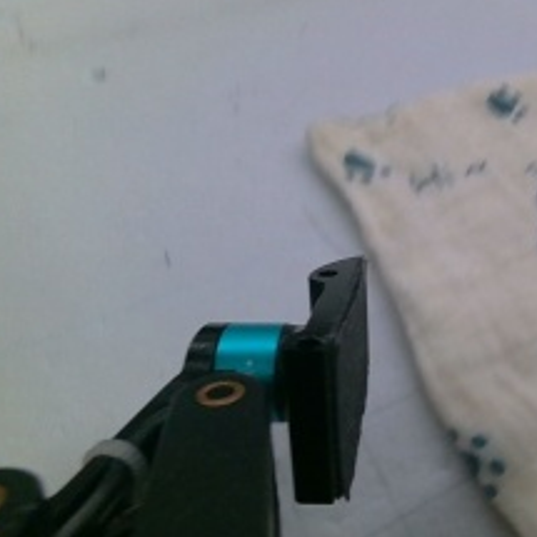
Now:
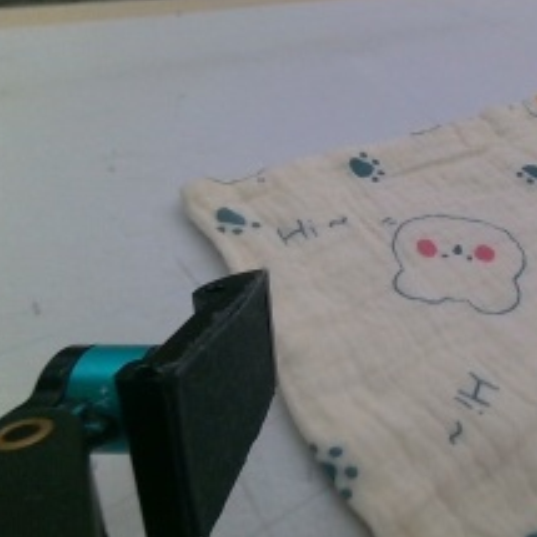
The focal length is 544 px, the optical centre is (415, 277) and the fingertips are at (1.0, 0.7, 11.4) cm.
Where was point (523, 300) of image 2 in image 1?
out of view
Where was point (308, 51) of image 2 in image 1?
out of view
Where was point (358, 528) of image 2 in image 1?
[503, 530]
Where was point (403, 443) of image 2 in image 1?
out of view
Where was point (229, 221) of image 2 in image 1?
[358, 164]
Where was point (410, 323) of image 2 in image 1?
out of view
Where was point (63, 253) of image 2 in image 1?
[192, 200]
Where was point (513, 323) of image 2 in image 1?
out of view
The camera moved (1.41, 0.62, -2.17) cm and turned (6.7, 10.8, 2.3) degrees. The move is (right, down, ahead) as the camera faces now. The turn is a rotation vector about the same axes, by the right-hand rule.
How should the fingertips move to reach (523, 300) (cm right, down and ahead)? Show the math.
Same point in image 1: out of view, so can't triangulate
Depth by eye ~ 19.9 cm
Right of the camera = (x - centre x) * depth / focal length = (523 - 415) * 19.9 / 544 = 4.0 cm
Down from the camera = (y - centre y) * depth / focal length = (300 - 277) * 19.9 / 544 = 0.8 cm
Offset = (right, down, depth) - fingertips = (4.0, 0.8, 19.9) - (1.0, 0.7, 11.4) = (3.0, 0.1, 8.5) cm
If I closed now, would that point be between the fingertips? no
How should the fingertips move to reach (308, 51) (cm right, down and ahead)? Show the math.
Same point in image 1: out of view, so can't triangulate
Depth by eye ~ 31.1 cm
Right of the camera = (x - centre x) * depth / focal length = (308 - 415) * 31.1 / 544 = -6.1 cm
Down from the camera = (y - centre y) * depth / focal length = (51 - 277) * 31.1 / 544 = -12.9 cm
Offset = (right, down, depth) - fingertips = (-6.1, -12.9, 31.1) - (1.0, 0.7, 11.4) = (-7.1, -13.6, 19.7) cm
If I closed now, would that point be between the fingertips? no
